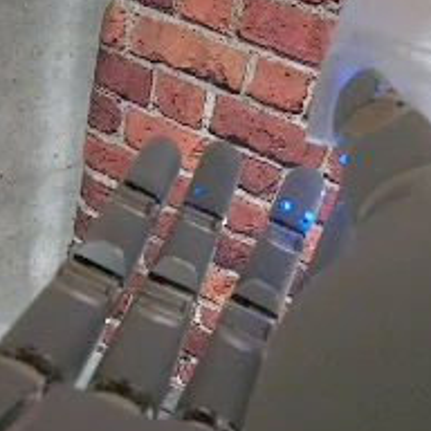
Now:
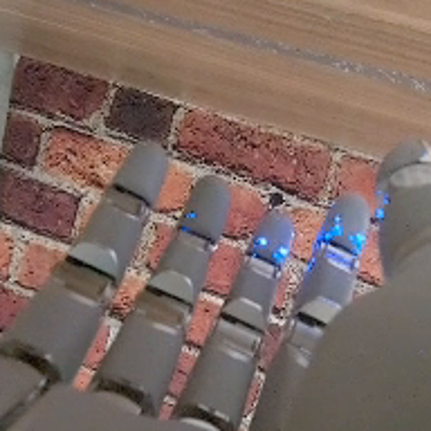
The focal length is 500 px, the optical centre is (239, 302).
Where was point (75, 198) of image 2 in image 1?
out of view
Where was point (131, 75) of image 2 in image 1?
out of view
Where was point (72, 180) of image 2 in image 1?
out of view
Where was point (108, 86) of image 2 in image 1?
out of view
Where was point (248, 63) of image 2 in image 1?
out of view
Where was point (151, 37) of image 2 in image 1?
out of view
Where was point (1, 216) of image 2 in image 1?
out of view
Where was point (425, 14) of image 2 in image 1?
out of view
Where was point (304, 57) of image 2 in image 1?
out of view
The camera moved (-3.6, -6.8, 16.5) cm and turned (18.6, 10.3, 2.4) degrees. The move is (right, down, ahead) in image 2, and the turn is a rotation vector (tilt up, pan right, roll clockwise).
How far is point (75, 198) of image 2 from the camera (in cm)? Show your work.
In image 1: out of view, so can't triangulate
Depth by eye ≈ 63.1 cm
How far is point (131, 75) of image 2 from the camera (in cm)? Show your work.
In image 1: out of view, so can't triangulate
Depth by eye ≈ 55.7 cm
